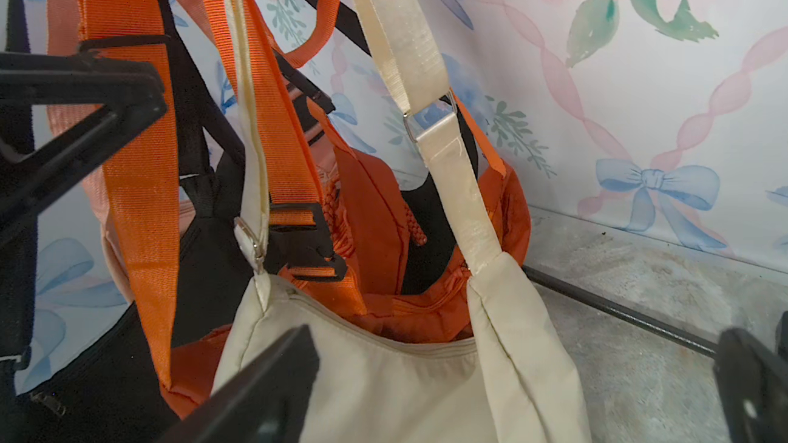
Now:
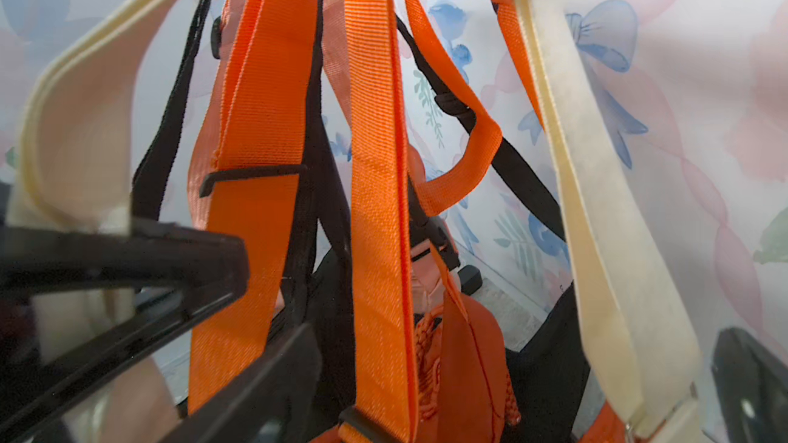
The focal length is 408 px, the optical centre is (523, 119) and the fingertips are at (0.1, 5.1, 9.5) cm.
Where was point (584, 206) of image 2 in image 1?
out of view
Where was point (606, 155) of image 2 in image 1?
out of view
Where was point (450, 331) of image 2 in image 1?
[345, 173]
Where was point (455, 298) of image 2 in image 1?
[342, 147]
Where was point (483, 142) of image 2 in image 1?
[326, 7]
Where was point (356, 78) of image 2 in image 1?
out of view
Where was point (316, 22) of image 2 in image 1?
out of view
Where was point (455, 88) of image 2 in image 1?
out of view
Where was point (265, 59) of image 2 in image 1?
out of view
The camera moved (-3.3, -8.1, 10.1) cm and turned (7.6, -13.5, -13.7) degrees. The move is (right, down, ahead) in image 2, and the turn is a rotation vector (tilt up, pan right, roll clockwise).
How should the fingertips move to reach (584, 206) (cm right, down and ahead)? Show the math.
Same point in image 1: out of view, so can't triangulate
Depth by eye ≈ 12.5 cm
Right of the camera ≈ 1.9 cm
Down from the camera ≈ 2.5 cm
Offset = (right, down, depth) - fingertips = (1.9, 2.5, 12.5) - (0.1, 5.1, 9.5) = (1.8, -2.6, 3.0) cm
Between the fingers? no
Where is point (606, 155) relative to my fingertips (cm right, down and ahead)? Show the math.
Same point in image 1: out of view, so can't triangulate
Depth by eye ≈ 12.8 cm
Right of the camera = (x - centre x) × depth / focal length = (606 - 523) × 12.8 / 408 = 2.6 cm
Down from the camera = (y - centre y) × depth / focal length = (155 - 119) × 12.8 / 408 = 1.1 cm
Offset = (right, down, depth) - fingertips = (2.6, 1.1, 12.8) - (0.1, 5.1, 9.5) = (2.5, -4.0, 3.3) cm
Between the fingers? no
